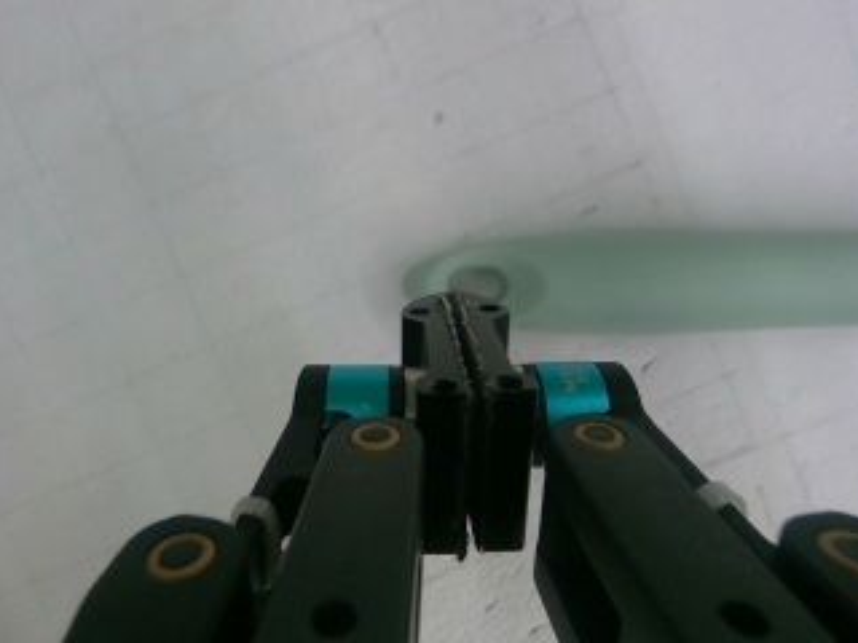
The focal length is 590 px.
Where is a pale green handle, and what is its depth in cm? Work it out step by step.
Position in the image: (607, 279)
Edge pixels: (680, 230), (681, 330)
Span in pixels = sqrt((681 - 680)^2 + (330 - 230)^2) = 100 px
True span ≈ 2.5 cm
Depth = focal length * true span / span in pixels = 590 * 2.5 / 100 = 14.8 cm
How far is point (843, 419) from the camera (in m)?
0.146
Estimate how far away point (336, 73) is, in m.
0.146
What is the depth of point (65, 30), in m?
0.147
